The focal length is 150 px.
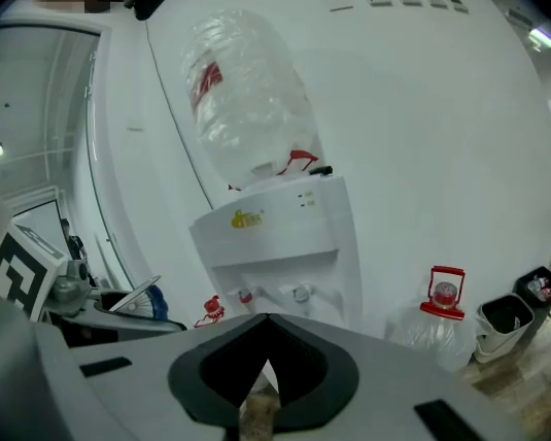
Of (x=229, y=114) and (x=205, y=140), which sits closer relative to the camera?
(x=229, y=114)

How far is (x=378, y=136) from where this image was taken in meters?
0.37

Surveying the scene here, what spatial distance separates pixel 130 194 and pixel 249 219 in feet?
2.16

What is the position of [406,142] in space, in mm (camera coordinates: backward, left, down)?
(-344, -366, -225)

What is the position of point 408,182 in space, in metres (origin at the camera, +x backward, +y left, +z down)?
(-0.369, -0.382, -0.114)

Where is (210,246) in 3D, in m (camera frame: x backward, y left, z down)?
(-0.282, 0.125, 0.050)

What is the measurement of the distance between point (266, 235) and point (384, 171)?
393mm

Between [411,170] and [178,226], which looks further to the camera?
[178,226]

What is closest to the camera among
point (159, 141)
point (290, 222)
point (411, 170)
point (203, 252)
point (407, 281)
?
point (290, 222)

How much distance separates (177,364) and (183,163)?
67.4 cm

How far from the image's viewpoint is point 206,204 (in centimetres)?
57.1

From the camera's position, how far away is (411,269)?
0.42 metres

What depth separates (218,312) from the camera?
1.778ft

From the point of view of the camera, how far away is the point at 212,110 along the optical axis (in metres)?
0.26

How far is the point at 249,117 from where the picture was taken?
0.799 feet

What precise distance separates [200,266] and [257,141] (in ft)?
2.12

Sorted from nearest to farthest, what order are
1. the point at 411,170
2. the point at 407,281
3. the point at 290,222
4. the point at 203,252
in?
the point at 290,222 < the point at 203,252 < the point at 411,170 < the point at 407,281

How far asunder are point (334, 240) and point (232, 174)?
23.7 centimetres

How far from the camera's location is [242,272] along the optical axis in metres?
0.31

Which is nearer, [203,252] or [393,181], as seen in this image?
[203,252]

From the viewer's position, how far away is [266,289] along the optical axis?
0.30 meters

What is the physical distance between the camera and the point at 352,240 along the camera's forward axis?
0.20 m

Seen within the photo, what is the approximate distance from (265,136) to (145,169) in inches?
27.20
